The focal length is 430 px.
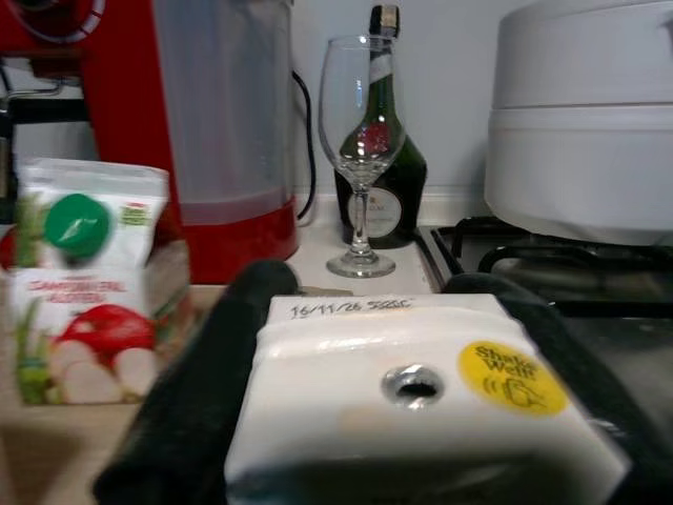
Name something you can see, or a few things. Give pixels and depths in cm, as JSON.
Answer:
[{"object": "white carton", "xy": [415, 405], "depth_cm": 5.9}]

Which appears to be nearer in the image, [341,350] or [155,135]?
[341,350]

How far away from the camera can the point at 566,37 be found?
271 mm

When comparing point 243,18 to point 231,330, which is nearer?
point 231,330

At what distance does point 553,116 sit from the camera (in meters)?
0.28

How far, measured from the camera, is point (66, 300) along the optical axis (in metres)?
0.17

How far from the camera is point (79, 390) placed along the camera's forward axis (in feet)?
0.59

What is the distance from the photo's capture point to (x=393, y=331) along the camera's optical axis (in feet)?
0.20

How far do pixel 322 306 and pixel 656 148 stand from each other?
278mm

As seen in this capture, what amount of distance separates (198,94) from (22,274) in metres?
0.18

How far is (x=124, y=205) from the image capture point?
0.570ft

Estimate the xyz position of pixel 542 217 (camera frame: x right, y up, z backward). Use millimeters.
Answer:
(147, 21, -299)

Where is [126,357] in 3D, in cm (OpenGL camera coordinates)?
(-8.8, -4.7, -17.7)

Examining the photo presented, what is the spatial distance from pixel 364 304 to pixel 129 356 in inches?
5.77

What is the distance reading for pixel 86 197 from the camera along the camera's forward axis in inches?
6.88

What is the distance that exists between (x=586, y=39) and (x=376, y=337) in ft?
0.94

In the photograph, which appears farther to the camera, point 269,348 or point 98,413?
point 98,413

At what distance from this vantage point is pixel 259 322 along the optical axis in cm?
6.6
